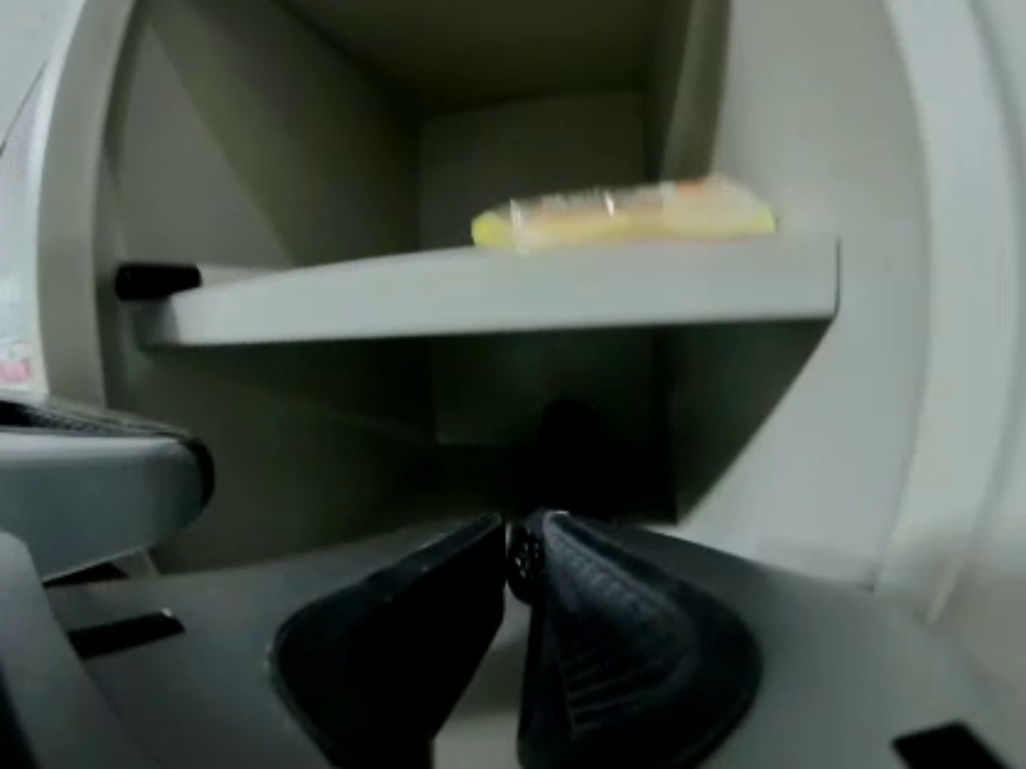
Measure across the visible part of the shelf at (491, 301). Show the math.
Physical size ≈ 2.3 cm
Endpoints: (489, 252), (493, 335)
Size in the image = sqrt((493 - 489)^2 + (335 - 252)^2) = 83 px
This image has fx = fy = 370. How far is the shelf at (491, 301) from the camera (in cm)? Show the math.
Distance = focal length * physical size / size in the image = 370 * 2.3 / 83 = 10.3 cm
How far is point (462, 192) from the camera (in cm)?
45.5
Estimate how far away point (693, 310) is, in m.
0.089
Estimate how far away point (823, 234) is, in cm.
8.1
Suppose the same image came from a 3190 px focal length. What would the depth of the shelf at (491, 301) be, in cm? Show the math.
Distance = focal length * physical size / size in the image = 3190 * 2.3 / 83 = 88.4 cm
